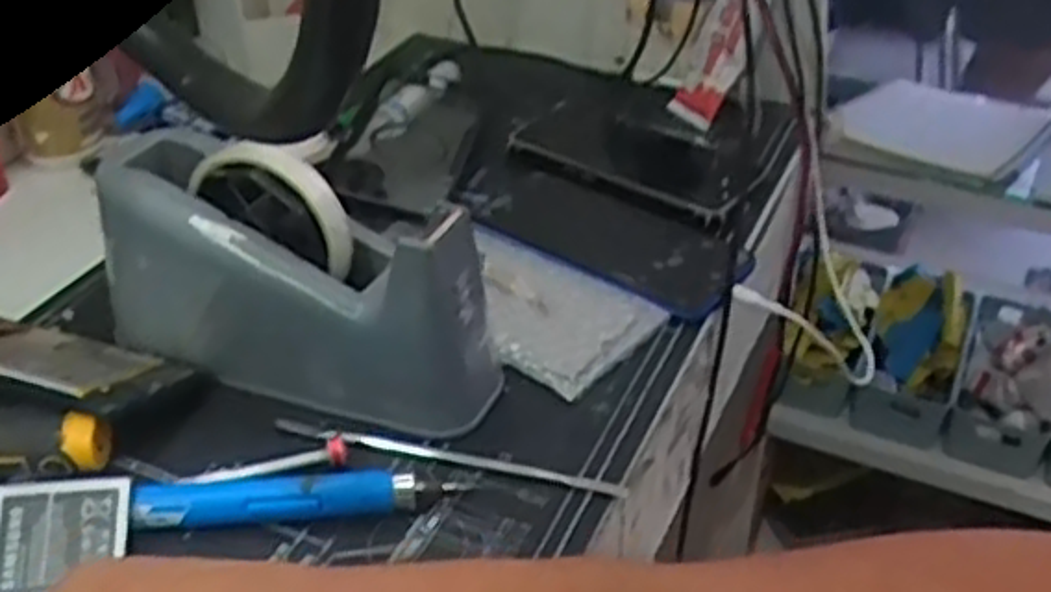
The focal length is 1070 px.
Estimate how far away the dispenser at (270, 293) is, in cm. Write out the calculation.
Edge pixels: (103, 227), (491, 339)
Real size across the line of sight: about 19.6 cm
Apparent size = sqrt((491 - 103)^2 + (339 - 227)^2) = 404 px
Distance from the camera = focal length * real size / apparent size = 1070 * 19.6 / 404 = 51.9 cm
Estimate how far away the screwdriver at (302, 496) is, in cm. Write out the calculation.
Edge pixels: (129, 509), (474, 487)
Real size across the line of sight: about 14.9 cm
Apparent size = sqrt((474 - 129)^2 + (509 - 487)^2) = 346 px
Distance from the camera = focal length * real size / apparent size = 1070 * 14.9 / 346 = 46.1 cm
